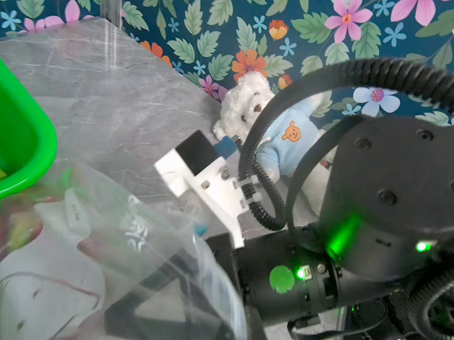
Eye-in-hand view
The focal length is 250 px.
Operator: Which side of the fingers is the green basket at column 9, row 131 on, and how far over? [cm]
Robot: 28.3cm to the left.
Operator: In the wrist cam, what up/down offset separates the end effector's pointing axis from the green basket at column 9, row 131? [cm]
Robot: 0.5cm up.
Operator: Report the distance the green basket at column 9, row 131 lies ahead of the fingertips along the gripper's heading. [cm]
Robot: 22.8cm.
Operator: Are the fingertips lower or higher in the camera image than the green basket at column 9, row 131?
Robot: Lower.
